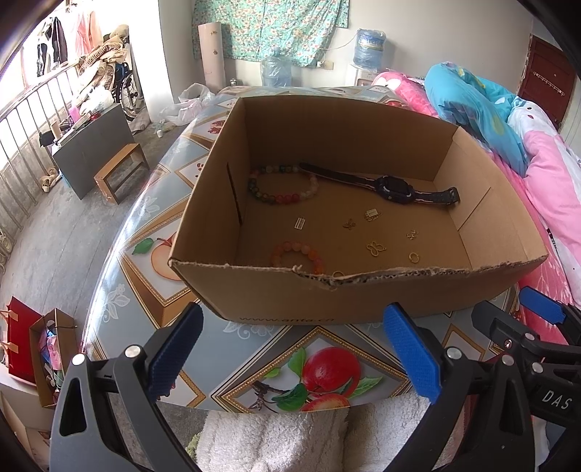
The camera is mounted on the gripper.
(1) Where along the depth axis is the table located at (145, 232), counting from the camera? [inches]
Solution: approx. 9.4 inches
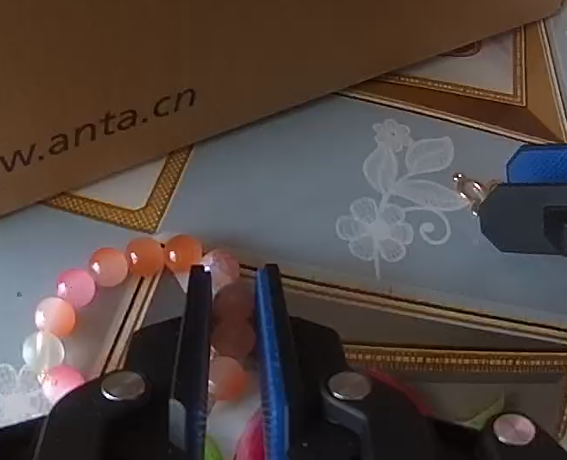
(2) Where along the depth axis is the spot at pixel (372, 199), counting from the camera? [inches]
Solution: approx. 6.2 inches
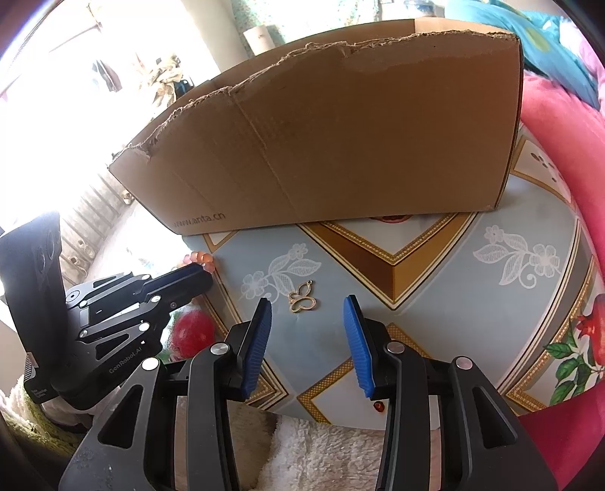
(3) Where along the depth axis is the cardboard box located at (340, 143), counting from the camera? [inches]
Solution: approx. 4.2 inches
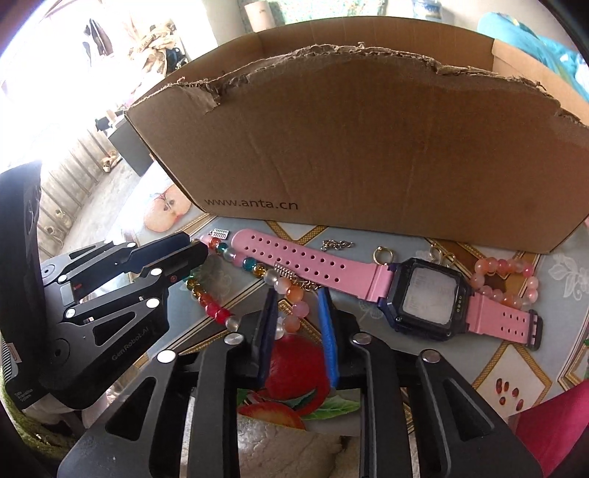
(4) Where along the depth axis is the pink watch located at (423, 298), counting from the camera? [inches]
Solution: approx. 4.2 inches
